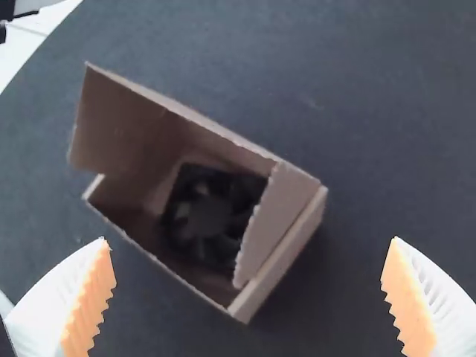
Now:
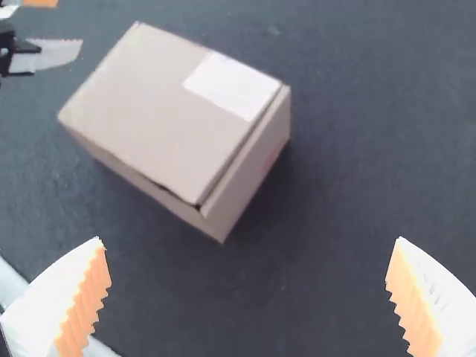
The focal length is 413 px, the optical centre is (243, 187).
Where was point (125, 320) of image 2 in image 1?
out of view
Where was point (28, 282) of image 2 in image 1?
hidden
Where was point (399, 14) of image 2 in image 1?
[439, 79]
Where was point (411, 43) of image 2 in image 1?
[450, 114]
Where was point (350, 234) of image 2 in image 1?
[375, 322]
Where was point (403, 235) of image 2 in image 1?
hidden
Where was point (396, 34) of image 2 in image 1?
[435, 103]
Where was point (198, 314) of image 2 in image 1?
out of view
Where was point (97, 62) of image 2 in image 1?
hidden
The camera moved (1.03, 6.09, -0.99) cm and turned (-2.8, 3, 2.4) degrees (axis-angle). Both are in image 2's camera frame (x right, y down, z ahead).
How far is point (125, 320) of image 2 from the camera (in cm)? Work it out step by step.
In image 1: out of view, so can't triangulate
Depth ≈ 36.4 cm
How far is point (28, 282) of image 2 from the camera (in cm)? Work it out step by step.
In image 1: hidden, so can't triangulate
Depth ≈ 38.5 cm
